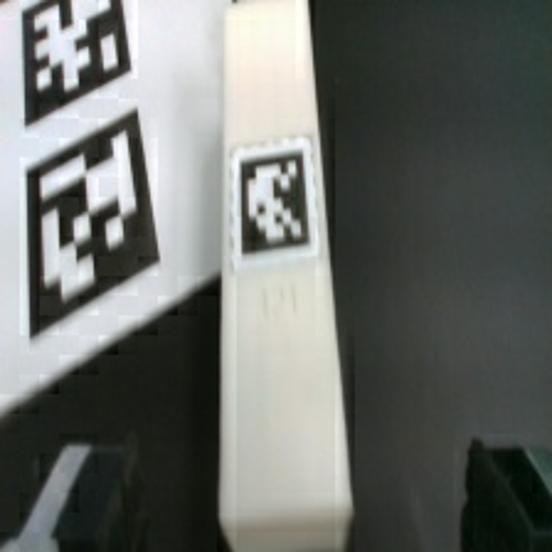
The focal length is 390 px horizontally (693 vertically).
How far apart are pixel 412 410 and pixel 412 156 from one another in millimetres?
60

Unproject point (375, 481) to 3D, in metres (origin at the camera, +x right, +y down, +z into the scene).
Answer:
(0.029, 0.036, 0.119)

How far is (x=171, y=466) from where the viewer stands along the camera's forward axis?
0.124m

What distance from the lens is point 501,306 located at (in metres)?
0.134

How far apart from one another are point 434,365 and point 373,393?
21 millimetres

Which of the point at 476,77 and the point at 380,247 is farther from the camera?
the point at 476,77

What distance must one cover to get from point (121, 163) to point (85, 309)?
0.039 m

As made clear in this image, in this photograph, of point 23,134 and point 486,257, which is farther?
point 23,134

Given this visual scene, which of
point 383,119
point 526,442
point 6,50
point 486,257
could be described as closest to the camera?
point 526,442

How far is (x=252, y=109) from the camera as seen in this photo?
0.418 feet

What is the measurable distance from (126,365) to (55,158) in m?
0.070

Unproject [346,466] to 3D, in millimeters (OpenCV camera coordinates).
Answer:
(16, 26, 91)

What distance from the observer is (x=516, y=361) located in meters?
0.127

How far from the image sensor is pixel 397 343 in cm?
13.2

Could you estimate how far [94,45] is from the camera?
187 millimetres

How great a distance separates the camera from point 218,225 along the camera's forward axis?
5.95 inches

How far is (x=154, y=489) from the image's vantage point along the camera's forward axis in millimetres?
122

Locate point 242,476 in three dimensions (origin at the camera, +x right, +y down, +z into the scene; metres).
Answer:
(-0.009, 0.027, 0.092)

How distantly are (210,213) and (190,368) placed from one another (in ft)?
0.122

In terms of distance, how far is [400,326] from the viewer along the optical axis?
133mm

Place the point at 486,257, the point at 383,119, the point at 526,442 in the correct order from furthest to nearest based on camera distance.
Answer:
1. the point at 383,119
2. the point at 486,257
3. the point at 526,442

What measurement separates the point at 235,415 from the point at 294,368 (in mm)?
16

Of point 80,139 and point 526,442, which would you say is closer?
point 526,442
